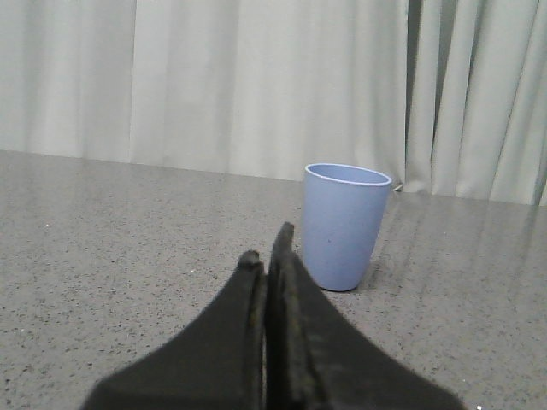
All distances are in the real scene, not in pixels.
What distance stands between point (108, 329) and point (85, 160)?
21.87 inches

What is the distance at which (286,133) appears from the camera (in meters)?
0.784

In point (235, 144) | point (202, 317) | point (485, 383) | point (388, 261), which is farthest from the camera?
point (235, 144)

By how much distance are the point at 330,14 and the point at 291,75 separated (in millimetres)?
121

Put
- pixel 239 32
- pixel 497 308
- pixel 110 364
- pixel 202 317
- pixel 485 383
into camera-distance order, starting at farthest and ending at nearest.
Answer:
pixel 239 32, pixel 497 308, pixel 485 383, pixel 110 364, pixel 202 317

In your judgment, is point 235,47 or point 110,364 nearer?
point 110,364

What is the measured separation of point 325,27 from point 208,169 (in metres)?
0.332

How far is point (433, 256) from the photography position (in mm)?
501

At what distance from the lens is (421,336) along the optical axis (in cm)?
33.0

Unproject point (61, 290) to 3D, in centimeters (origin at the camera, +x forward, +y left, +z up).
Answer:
(33.2, 16.8, -8.2)

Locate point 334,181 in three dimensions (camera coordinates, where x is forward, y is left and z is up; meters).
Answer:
(0.348, -0.050, 0.004)

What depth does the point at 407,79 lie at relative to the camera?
765mm

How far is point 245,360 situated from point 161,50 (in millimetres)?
738

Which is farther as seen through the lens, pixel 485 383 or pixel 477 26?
pixel 477 26

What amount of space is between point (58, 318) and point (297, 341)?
278 mm

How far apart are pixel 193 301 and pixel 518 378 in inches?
9.50

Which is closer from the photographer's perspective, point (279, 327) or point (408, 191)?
point (279, 327)

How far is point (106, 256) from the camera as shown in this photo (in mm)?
400

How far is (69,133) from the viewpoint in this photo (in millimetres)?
767

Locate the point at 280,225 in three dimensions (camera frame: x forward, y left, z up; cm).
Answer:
(54.7, -0.8, -5.1)

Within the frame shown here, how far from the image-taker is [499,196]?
84.4 cm

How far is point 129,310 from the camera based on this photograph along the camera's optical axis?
31.7 centimetres

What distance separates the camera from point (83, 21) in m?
0.711
